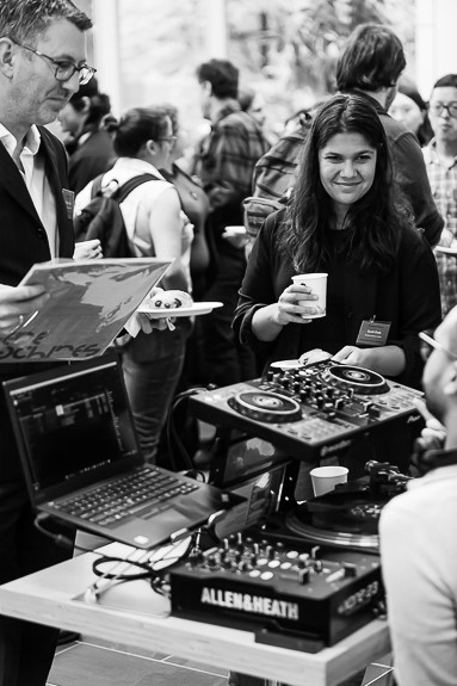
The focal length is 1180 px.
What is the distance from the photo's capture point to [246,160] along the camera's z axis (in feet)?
21.1

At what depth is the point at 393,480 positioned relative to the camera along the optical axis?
2.38m

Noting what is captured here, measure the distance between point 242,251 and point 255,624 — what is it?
4.78 metres

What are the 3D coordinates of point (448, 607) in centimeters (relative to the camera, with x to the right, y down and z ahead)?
(32, 38, 171)

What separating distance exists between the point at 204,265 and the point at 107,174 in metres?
1.02

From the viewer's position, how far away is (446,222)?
5.51 m

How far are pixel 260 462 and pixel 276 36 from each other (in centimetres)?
723

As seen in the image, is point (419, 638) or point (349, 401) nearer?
point (419, 638)

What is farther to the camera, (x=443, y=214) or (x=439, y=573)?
(x=443, y=214)

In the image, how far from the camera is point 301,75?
8.84 meters

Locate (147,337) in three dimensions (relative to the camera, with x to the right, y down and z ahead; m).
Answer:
(-0.33, -0.02, 4.74)

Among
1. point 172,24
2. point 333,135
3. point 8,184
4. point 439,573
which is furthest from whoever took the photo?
point 172,24

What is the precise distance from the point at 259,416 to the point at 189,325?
2.96 metres

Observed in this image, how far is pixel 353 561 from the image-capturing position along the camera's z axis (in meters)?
1.97

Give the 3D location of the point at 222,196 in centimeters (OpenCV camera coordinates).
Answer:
(-3, -79, 635)

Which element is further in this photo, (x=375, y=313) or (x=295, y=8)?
(x=295, y=8)

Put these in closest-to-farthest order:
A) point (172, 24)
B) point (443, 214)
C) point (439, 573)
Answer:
1. point (439, 573)
2. point (443, 214)
3. point (172, 24)

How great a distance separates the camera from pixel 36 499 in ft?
6.92

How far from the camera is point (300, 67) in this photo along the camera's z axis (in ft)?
29.0

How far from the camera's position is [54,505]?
6.96 ft

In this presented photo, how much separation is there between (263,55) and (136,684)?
666cm

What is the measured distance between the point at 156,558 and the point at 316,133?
129 cm

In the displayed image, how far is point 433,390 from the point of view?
1858 millimetres
